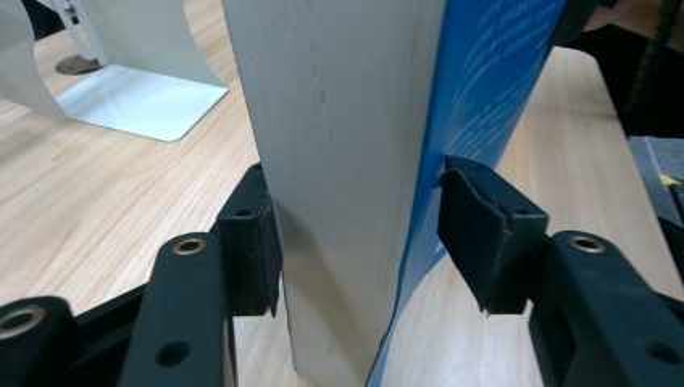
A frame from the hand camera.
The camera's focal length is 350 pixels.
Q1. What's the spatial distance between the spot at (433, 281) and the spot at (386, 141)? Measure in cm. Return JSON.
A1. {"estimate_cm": 14.9}

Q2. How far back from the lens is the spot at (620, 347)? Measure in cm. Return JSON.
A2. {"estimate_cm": 4.7}

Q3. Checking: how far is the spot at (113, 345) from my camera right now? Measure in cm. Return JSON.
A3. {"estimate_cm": 6.2}

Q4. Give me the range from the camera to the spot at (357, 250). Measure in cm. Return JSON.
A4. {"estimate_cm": 8.7}

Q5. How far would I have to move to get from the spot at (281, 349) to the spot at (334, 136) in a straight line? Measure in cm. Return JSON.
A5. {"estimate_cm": 13.4}

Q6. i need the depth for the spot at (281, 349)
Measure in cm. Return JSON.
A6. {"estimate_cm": 16.8}

